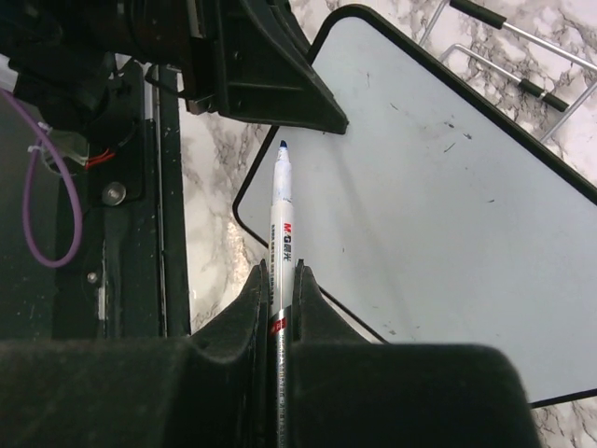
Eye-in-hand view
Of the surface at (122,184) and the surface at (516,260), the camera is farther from the surface at (122,184).
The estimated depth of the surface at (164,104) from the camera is 47.8 cm.
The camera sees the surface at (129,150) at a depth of 44.9 cm.
